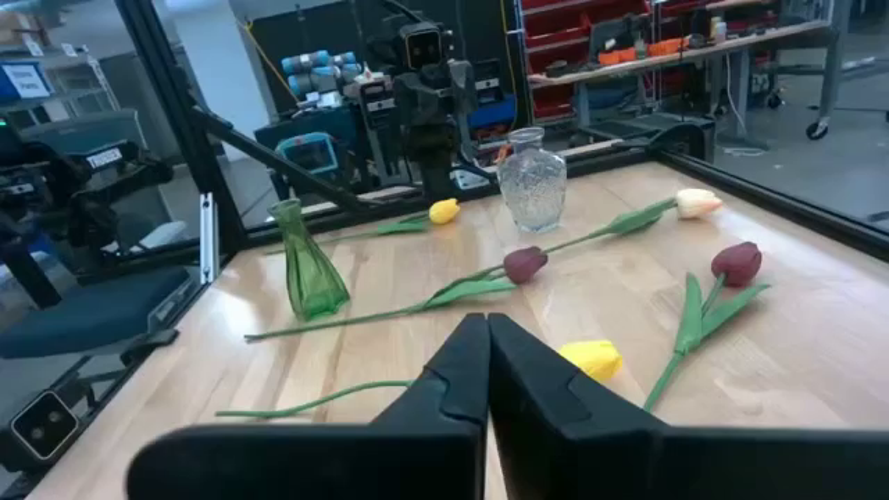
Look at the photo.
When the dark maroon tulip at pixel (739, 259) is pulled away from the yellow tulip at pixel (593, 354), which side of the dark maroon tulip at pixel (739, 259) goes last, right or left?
left
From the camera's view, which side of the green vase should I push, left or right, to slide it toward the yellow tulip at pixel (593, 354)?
left
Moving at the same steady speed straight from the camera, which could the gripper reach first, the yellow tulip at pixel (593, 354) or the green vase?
the yellow tulip
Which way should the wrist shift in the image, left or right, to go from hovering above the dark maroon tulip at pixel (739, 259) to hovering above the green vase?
left
